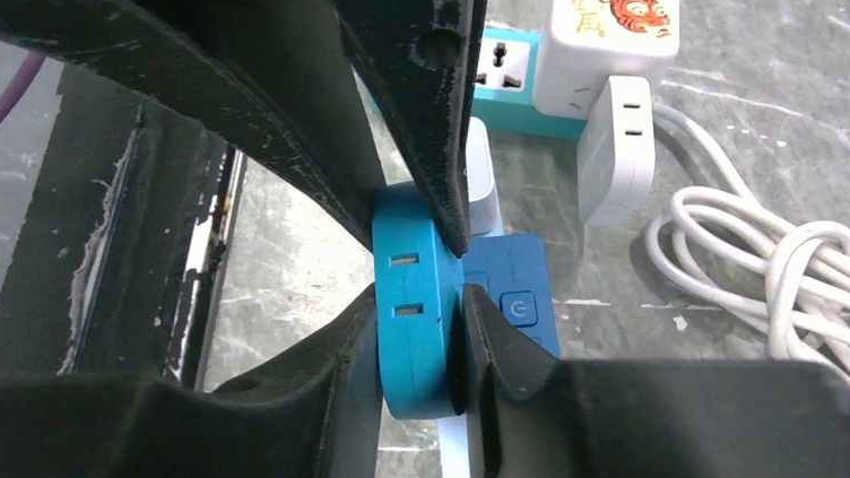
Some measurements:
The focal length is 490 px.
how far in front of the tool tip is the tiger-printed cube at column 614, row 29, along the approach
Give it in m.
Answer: 0.122
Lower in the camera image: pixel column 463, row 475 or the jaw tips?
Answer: pixel column 463, row 475
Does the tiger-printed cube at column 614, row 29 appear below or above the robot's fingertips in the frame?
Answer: above
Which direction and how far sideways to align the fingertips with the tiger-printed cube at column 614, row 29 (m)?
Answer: right 0.078
